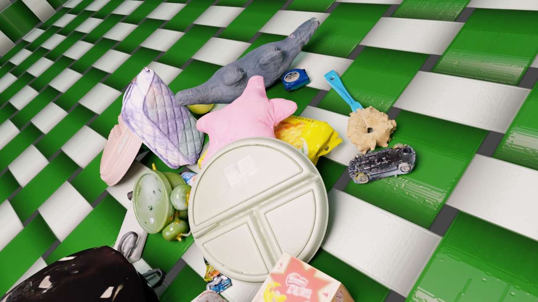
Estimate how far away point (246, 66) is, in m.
0.803
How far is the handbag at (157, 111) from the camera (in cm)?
80.1
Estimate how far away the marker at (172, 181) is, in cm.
82.1
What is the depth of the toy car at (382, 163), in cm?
61.0
